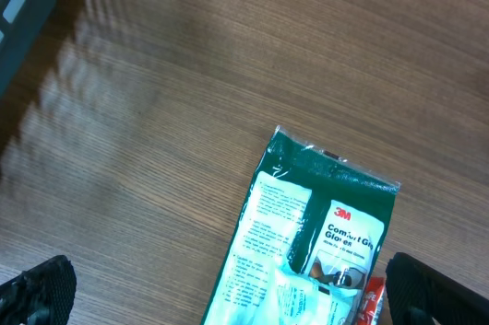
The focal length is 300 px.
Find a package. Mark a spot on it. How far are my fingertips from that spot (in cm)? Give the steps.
Where the fingertips would meet: at (228, 272), depth ≈ 9.5 cm
Package: at (311, 228), depth ≈ 26.7 cm
Forward = object depth - fingertip depth = 26.7 - 9.5 = 17.2 cm
Right of the fingertips ≈ 7.2 cm
Down from the fingertips ≈ 2.2 cm
Straight-line distance = √(forward² + right² + down²) = √(17.2² + 7.2² + 2.2²) = 18.8 cm
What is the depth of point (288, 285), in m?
0.23
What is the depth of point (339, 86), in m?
0.31
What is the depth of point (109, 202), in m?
0.27
